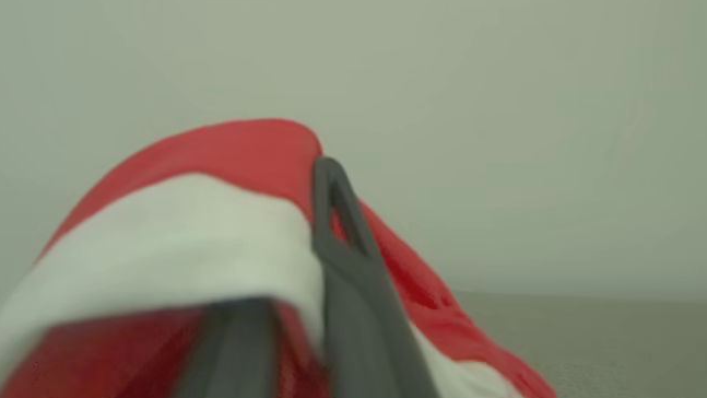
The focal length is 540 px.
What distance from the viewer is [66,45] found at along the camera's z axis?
47.6 cm

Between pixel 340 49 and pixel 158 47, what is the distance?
173 mm

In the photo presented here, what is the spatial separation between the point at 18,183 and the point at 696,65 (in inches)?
27.10

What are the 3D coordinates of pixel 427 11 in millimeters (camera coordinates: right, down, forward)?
(68, -173, 504)

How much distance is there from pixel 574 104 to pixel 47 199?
54.9 centimetres

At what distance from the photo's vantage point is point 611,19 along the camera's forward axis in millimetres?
527

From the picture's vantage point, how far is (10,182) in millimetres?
531

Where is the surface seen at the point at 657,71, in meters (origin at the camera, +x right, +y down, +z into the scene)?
(0.289, -0.123, 0.555)

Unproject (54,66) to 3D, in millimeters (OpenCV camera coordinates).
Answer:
(-287, -127, 484)

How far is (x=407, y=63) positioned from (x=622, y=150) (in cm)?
24.2

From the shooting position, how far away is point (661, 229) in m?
0.64

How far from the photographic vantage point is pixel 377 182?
0.58m

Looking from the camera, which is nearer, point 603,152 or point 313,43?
point 313,43

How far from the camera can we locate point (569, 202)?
0.61 meters

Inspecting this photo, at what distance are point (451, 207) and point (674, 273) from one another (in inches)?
10.98

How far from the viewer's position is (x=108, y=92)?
0.50m

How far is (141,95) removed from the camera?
1.667 feet

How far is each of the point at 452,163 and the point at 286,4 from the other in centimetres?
23.4

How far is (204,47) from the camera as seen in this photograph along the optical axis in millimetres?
494

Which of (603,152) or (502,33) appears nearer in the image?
(502,33)

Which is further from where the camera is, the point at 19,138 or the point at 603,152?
the point at 603,152
